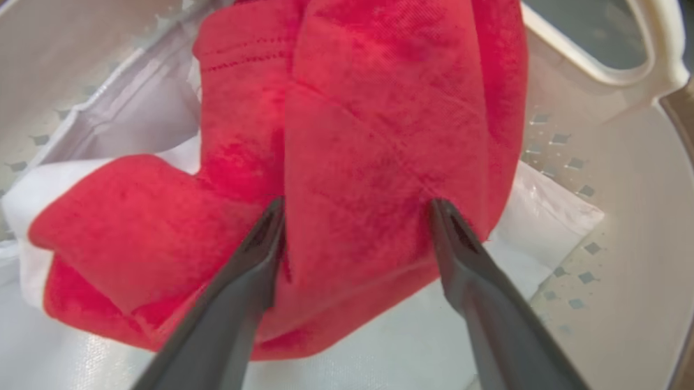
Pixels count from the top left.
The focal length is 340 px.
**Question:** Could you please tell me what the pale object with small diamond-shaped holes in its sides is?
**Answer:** It is a plastic laundry basket.

**Question:** Relative to the camera, is the point at (186,113) farther off than the basket at (638,194)?
**Answer:** yes

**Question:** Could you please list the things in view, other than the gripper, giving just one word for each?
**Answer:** Basket, cloths

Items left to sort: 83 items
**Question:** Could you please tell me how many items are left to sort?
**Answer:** 83 items

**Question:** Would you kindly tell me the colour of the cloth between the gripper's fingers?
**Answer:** Bright red

**Question:** what is the distance from camera to the point at (620,196) minus the distance to the point at (529,320)
**Answer:** about 2.2 inches

